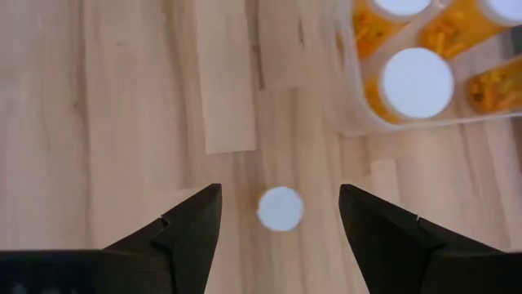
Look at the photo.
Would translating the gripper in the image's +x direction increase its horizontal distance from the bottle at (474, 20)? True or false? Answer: false
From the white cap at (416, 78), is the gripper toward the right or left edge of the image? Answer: left
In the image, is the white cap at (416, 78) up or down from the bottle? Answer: down
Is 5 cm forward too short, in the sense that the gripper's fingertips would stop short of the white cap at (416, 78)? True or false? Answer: true
